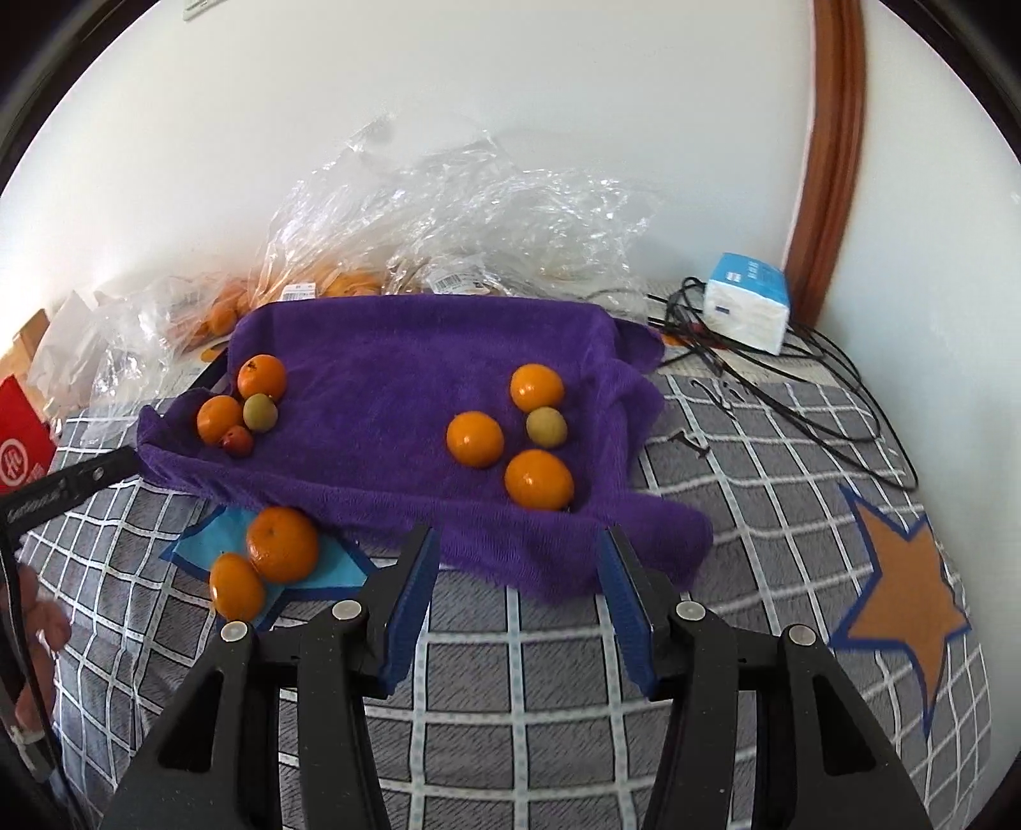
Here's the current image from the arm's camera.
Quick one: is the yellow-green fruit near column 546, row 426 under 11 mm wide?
no
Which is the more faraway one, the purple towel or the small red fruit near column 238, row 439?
purple towel
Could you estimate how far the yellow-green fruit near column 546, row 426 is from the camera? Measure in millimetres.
227
